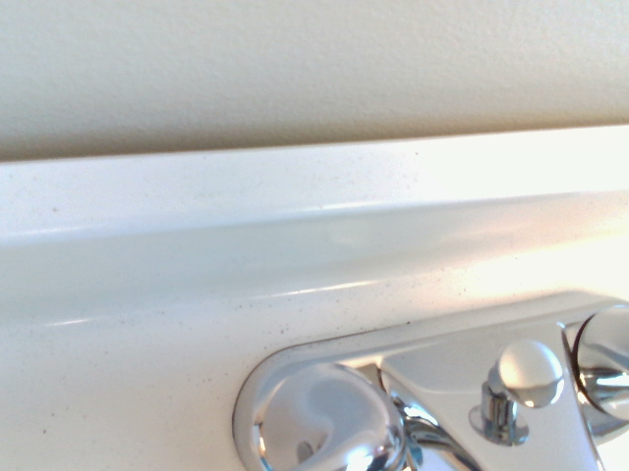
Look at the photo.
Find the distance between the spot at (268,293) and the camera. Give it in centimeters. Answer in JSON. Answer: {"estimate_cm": 18.9}
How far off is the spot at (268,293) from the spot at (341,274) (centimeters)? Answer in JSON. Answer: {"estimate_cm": 2.5}
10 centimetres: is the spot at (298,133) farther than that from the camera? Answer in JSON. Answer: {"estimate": true}
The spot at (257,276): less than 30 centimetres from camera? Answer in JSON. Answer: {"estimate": true}
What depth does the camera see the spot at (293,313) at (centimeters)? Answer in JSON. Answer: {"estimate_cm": 19.0}
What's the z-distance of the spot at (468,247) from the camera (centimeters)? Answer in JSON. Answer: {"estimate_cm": 20.7}
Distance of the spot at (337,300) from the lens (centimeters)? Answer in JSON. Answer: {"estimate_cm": 19.5}
